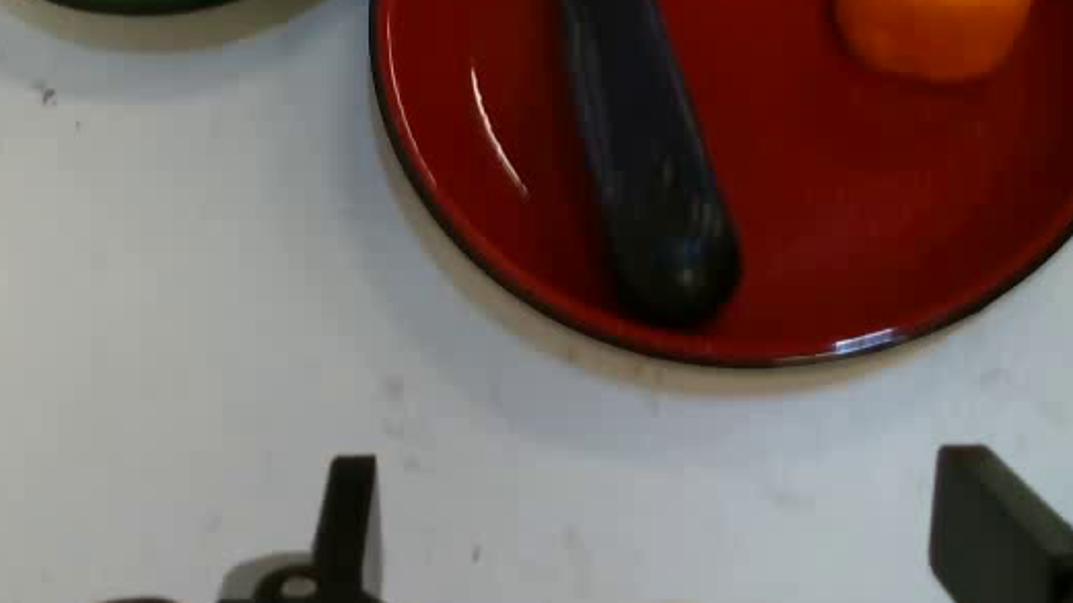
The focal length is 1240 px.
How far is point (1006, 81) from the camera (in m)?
0.410
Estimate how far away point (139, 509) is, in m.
0.437
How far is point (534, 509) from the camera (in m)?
0.411
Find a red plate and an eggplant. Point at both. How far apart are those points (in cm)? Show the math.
Red plate: at (454, 165), depth ≈ 42.2 cm
Eggplant: at (639, 124), depth ≈ 39.2 cm
Offset in the image plane ≈ 5.8 cm
Depth offset = 42.2 − 39.2 = 3.0 cm
Distance = √(offset in the image plane² + depth offset²) = √(5.8² + 3.0²) = 6.5 cm
